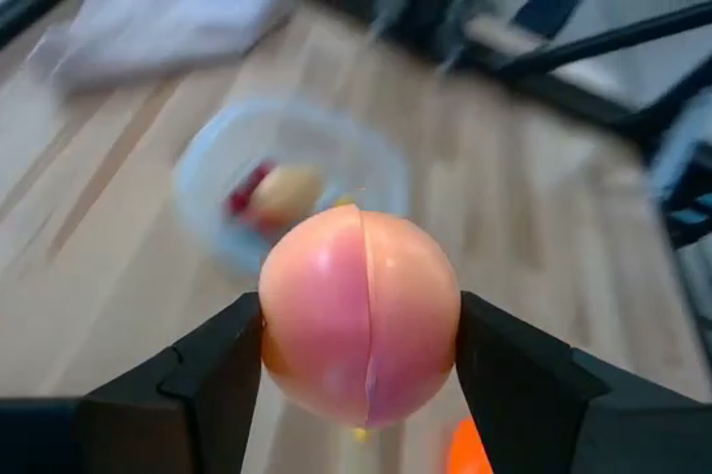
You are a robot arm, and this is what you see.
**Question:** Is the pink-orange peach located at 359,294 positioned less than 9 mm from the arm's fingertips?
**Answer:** Nope.

